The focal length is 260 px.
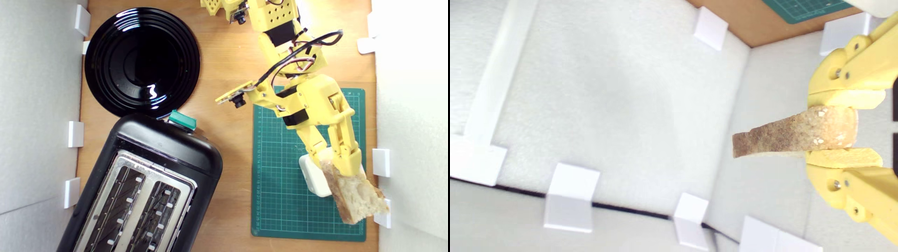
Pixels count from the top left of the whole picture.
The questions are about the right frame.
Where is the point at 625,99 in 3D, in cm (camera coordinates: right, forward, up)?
(-7.7, 48.8, 6.1)

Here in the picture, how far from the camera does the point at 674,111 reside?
1.788ft

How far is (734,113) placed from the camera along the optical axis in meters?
0.63

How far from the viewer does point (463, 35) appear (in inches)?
13.74

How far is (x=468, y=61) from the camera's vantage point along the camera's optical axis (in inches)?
13.99

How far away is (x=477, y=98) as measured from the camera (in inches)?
14.32

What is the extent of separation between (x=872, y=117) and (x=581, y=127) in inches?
18.01

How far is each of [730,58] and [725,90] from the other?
0.08 m

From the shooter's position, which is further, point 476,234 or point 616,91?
point 616,91

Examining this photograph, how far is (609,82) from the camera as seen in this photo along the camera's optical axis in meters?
0.47

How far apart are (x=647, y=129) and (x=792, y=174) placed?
11.02 inches

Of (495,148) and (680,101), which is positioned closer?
(495,148)

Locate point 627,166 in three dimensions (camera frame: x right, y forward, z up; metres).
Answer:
(-0.075, 0.491, -0.069)

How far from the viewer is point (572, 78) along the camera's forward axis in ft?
1.43

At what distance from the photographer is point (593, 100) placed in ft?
1.50
